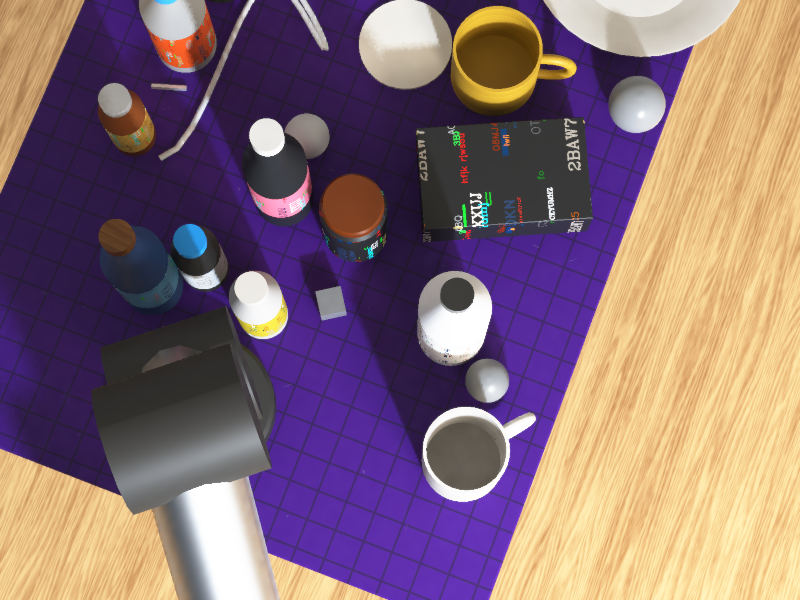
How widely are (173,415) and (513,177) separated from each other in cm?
50.9

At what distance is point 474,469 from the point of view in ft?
5.588

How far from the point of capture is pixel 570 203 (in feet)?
5.560

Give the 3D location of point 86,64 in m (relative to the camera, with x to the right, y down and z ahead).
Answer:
(-0.320, -0.240, 1.782)

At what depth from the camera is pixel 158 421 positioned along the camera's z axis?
52.36 inches

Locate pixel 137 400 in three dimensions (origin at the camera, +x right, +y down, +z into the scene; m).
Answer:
(-0.201, 0.077, 1.339)

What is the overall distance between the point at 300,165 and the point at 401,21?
256 millimetres

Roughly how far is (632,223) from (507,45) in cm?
84.5

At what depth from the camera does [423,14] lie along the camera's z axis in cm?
178.7

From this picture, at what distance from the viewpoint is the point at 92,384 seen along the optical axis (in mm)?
1723

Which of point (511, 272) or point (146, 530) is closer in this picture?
point (511, 272)

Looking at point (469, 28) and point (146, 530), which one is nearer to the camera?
point (469, 28)

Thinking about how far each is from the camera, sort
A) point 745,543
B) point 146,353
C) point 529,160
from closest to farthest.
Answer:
point 146,353 < point 529,160 < point 745,543

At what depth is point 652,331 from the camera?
255.0 cm

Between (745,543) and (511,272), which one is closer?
(511,272)

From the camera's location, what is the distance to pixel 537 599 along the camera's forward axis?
2481 millimetres

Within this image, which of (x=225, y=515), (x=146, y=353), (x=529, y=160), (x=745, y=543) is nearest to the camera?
(x=225, y=515)

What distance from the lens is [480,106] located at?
1747mm

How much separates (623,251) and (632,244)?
0.017 metres

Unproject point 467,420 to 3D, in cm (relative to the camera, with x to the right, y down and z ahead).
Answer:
(6.5, 11.7, 168.9)

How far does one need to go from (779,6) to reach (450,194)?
3.713 feet

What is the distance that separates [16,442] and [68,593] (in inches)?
32.49

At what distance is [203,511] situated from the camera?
1.368 m
